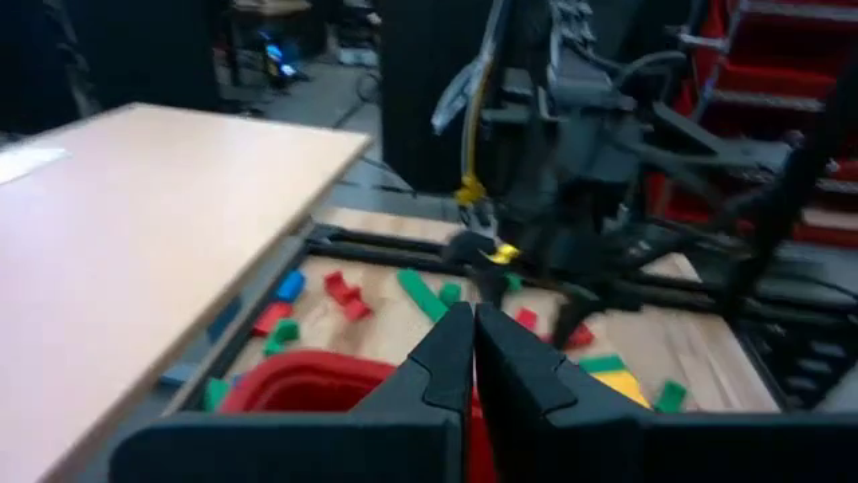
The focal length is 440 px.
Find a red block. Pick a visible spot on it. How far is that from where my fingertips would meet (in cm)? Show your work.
Where the fingertips would meet: at (473, 321), depth ≈ 11.0 cm
Red block: at (278, 310), depth ≈ 63.6 cm
Ahead = object depth - fingertip depth = 63.6 - 11.0 = 52.6 cm
Right of the fingertips ≈ -23.7 cm
Down from the fingertips ≈ 7.6 cm
Total distance = √(ahead² + right² + down²) = √(52.6² + (-23.7)² + 7.6²) = 58.2 cm
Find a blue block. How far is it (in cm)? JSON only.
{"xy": [290, 287], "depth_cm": 66.5}
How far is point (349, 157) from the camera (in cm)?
106.5
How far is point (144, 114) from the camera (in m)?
1.203
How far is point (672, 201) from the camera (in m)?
2.082
